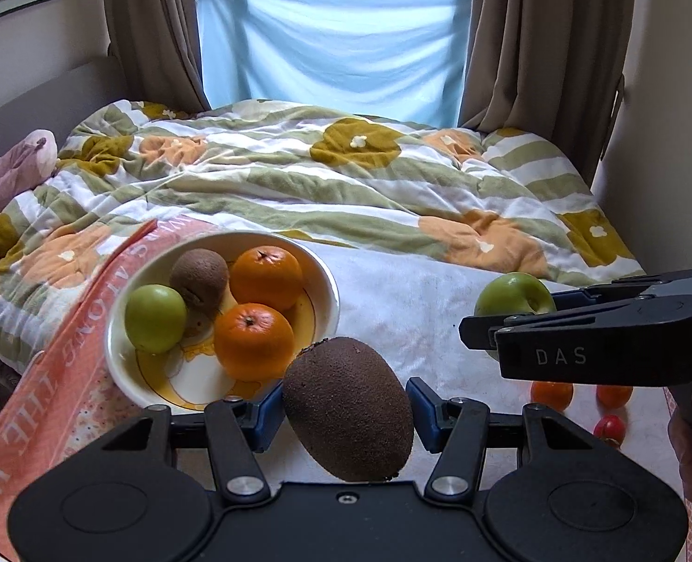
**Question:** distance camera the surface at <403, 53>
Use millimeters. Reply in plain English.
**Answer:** The distance between the lens and the surface at <403, 53> is 1211 mm.

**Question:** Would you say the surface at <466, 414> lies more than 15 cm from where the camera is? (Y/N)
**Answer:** N

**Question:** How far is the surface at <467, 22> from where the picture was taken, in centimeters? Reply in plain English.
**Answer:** The camera sees the surface at <467, 22> at a depth of 104.4 cm.

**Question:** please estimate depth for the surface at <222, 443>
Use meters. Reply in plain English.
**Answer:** The distance between the lens and the surface at <222, 443> is 0.076 m.

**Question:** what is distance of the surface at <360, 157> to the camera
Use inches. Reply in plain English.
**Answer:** Along the camera's viewing axis, the surface at <360, 157> is 35.4 in out.

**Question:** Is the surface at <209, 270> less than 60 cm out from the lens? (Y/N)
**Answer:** Y

